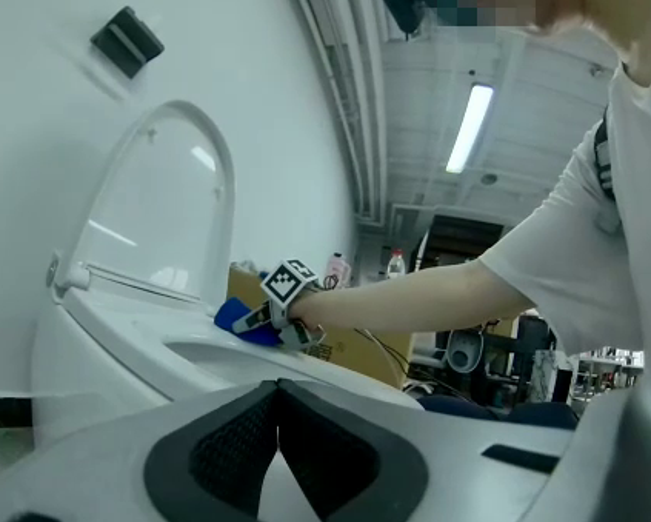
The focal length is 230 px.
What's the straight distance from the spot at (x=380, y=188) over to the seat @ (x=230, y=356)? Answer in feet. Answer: 10.6 ft
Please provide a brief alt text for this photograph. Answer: Person using a hand-held gripper at a toilet.
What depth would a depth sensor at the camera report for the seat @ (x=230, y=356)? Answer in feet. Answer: 1.3 ft
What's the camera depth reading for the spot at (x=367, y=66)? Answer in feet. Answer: 5.4 ft
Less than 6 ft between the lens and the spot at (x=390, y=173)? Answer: no
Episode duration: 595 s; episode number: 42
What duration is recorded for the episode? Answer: The recorded duration of the episode is 595 s.
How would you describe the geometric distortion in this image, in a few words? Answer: Noticeable wide-angle distortion.
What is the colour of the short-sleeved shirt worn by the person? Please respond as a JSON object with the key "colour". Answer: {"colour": "white"}
